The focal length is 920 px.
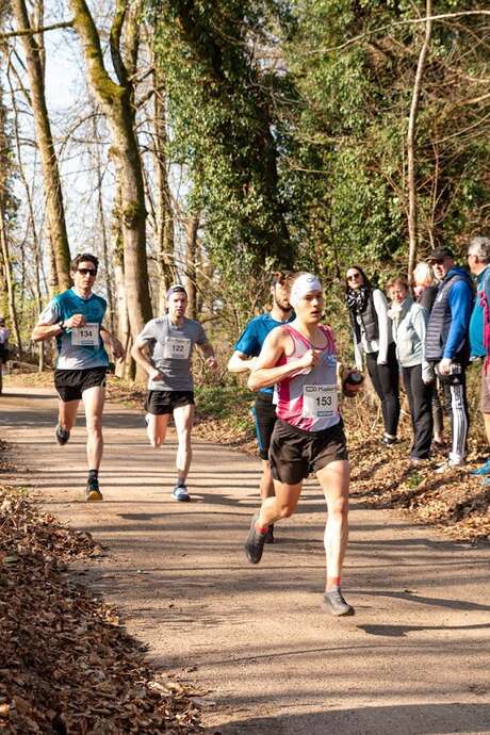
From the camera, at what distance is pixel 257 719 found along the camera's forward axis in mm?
4375

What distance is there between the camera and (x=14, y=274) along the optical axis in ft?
132

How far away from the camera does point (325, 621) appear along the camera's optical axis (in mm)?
5793

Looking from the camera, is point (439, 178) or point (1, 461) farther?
point (439, 178)

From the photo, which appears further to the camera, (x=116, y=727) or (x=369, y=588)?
(x=369, y=588)

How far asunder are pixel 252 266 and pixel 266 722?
1580 cm

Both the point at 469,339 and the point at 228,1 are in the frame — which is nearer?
the point at 469,339

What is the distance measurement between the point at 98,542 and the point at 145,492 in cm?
223

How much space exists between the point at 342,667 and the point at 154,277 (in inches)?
1260

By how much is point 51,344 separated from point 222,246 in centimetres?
2023

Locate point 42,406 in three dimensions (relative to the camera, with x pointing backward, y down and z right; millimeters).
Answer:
(-19141, 808, -4217)

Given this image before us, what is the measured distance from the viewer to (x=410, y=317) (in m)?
10.9

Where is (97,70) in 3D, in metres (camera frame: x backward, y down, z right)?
(-20.98, -6.76, -3.36)

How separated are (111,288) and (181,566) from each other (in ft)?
148

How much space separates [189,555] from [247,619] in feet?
5.21

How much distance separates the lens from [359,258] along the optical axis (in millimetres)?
17234

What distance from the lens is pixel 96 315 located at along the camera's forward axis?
369 inches

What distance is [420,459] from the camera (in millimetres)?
10438

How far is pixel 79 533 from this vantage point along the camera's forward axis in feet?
25.4

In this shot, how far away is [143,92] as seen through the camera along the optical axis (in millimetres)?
25875

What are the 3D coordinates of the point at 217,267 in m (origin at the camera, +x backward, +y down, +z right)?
(-21.22, -2.29, -0.63)

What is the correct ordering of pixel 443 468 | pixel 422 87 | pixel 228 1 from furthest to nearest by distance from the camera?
pixel 228 1
pixel 422 87
pixel 443 468

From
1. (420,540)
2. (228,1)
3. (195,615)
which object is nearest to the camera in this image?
(195,615)
